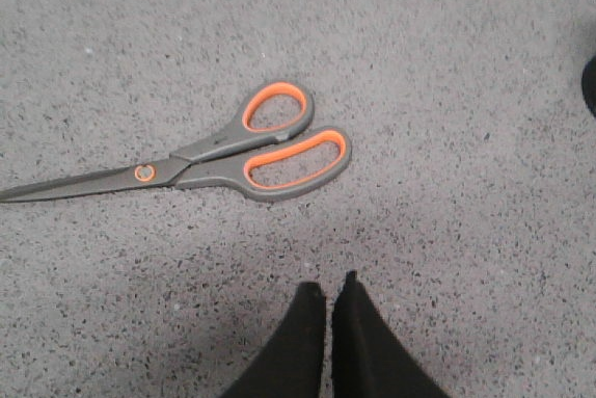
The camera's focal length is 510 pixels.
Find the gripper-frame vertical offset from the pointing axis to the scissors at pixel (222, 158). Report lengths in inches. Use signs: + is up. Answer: -1.0
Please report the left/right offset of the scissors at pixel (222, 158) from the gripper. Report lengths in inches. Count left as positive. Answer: 2.5
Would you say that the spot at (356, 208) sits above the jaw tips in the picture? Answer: yes
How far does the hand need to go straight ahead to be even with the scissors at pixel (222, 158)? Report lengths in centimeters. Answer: 19.3
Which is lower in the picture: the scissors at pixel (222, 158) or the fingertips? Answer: the fingertips
